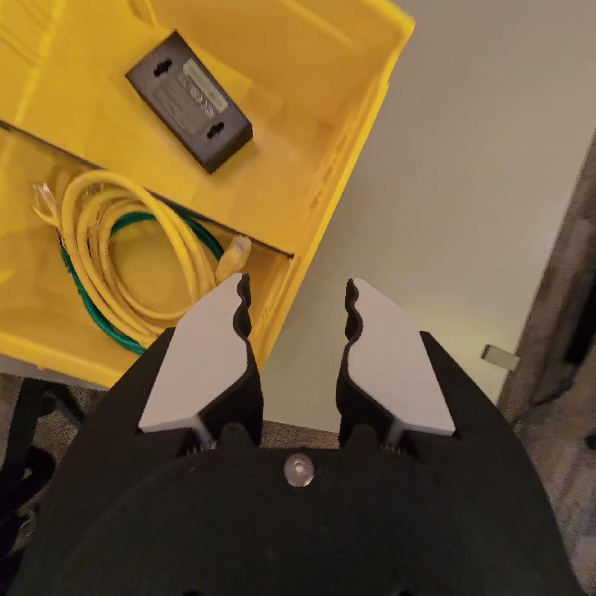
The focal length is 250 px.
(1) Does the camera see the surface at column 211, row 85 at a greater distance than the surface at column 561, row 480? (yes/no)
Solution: No
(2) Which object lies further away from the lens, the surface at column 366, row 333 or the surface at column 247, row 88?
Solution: My answer is the surface at column 247, row 88.
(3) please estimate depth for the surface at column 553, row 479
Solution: Looks like 127.1 cm.
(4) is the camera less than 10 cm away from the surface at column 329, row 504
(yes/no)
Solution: Yes
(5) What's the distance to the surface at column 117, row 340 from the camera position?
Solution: It's about 21.1 cm away.
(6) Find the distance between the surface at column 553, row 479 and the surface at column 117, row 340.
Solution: Estimated: 200.4 cm.
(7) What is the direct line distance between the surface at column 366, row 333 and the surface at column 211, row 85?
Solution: Approximately 22.5 cm.
